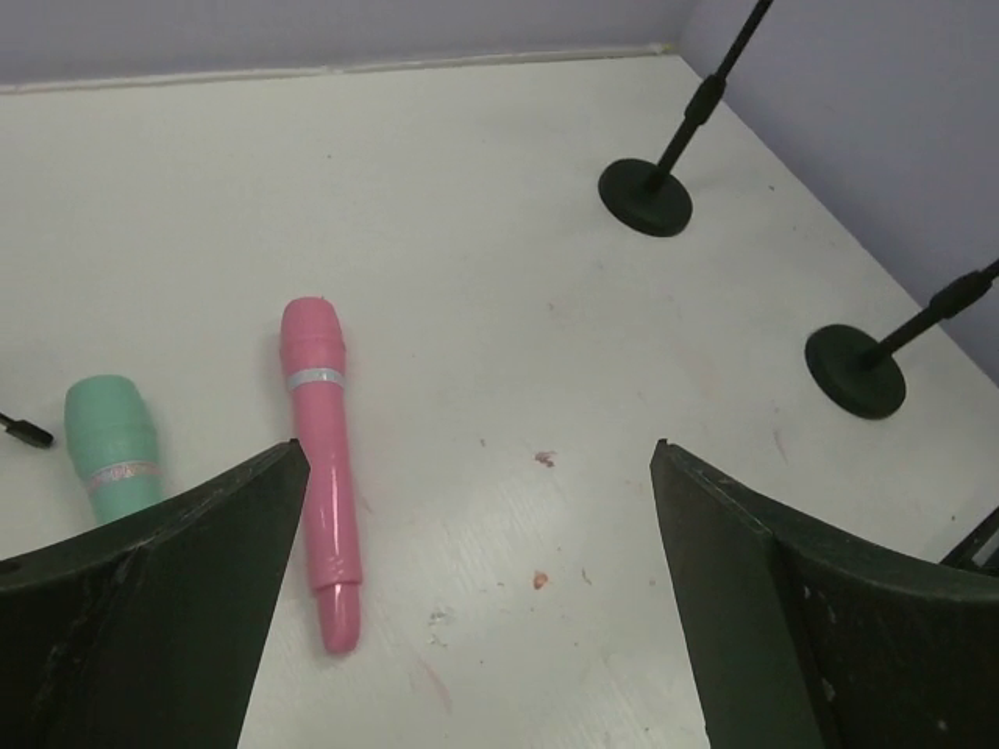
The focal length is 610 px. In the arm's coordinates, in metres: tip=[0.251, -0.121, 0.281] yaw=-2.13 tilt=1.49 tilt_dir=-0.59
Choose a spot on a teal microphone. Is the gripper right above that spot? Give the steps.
Teal microphone: pixel (113, 445)
Spot straight below the gripper: (364, 660)
Offset right in the image ≈ -0.157 m
Offset up in the image ≈ 0.098 m
Image right, in the arm's axes = (cos(yaw), sin(yaw)) = (cos(-2.13), sin(-2.13)) = (-0.531, -0.848)
Image up, in the arm's axes = (-sin(yaw), cos(yaw)) = (0.848, -0.531)
Move = offset right × image right + offset up × image up = -0.157 × (-0.531, -0.848) + 0.098 × (0.848, -0.531) = (0.166, 0.081) m
Goal = tip + move = (0.251, -0.121) + (0.166, 0.081) = (0.417, -0.040) m
Distance to move = √(0.166² + 0.081²) = 0.185 m
Lined up (within 0.02 m)? 0.185 ≥ 0.02, so no
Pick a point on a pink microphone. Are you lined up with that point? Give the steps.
Pink microphone: pixel (314, 354)
Spot straight below the gripper: (364, 660)
Offset right in the image ≈ -0.059 m
Offset up in the image ≈ 0.180 m
Image right, in the arm's axes = (cos(yaw), sin(yaw)) = (cos(-2.13), sin(-2.13)) = (-0.531, -0.848)
Image up, in the arm's axes = (-sin(yaw), cos(yaw)) = (0.848, -0.531)
Move = offset right × image right + offset up × image up = -0.059 × (-0.531, -0.848) + 0.180 × (0.848, -0.531) = (0.184, -0.046) m
Goal = tip + move = (0.251, -0.121) + (0.184, -0.046) = (0.435, -0.167) m
Distance to move = √(0.184² + (-0.046)²) = 0.190 m
Lined up (within 0.02 m)? 0.190 ≥ 0.02, so no
